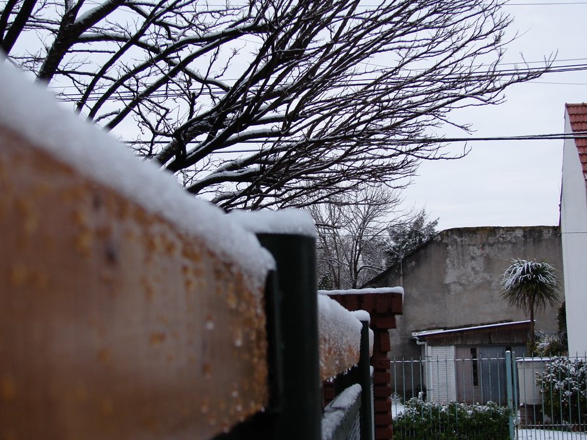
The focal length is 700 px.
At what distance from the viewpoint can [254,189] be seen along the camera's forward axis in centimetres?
800

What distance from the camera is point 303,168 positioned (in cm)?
814

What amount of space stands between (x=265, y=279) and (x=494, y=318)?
28.8 m

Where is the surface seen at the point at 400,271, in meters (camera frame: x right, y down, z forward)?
(4.29, 2.09, 28.11)

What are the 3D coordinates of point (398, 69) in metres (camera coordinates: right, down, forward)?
(1.18, -1.69, 7.82)

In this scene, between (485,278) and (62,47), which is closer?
(62,47)

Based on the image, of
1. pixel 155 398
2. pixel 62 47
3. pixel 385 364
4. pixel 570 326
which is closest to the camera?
pixel 155 398

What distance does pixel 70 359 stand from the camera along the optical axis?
1.00ft

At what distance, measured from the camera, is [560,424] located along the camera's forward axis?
611 inches

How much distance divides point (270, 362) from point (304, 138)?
23.1ft

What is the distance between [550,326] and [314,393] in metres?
29.0

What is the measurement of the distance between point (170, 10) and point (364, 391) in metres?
5.36

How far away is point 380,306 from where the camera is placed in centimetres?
470

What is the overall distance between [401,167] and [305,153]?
1359 millimetres

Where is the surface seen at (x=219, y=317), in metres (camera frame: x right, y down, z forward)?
(-0.06, 0.08, 0.57)

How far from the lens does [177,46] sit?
7.22m

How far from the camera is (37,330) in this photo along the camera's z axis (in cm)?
28

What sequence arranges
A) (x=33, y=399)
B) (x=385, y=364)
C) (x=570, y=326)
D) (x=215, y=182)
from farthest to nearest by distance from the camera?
(x=570, y=326) > (x=215, y=182) > (x=385, y=364) > (x=33, y=399)

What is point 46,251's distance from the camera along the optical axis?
293 mm

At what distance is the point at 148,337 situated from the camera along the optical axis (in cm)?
40

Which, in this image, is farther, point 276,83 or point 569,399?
point 569,399

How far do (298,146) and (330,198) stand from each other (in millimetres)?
2191

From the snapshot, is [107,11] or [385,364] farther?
[107,11]
